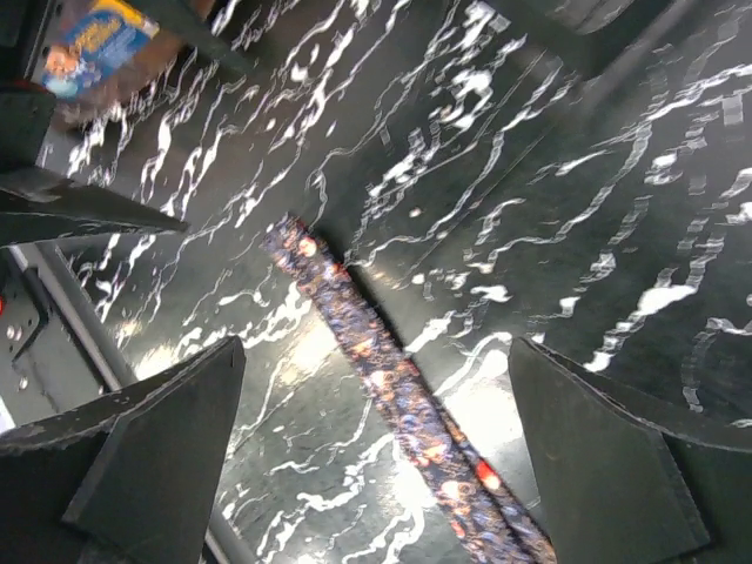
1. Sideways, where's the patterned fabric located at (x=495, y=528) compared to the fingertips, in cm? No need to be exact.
Probably 8 cm to the right.
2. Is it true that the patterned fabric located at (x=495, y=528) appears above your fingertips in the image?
No.
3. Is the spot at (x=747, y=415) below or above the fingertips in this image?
In the image, the spot at (x=747, y=415) is below the fingertips.
